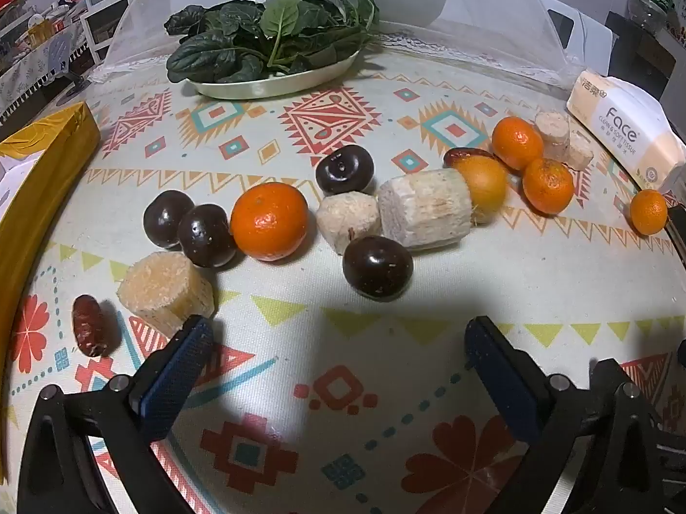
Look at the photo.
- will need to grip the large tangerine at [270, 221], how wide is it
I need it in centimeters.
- About 3.3 cm.
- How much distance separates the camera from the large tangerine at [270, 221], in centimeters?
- Somewhere near 11.5 cm.
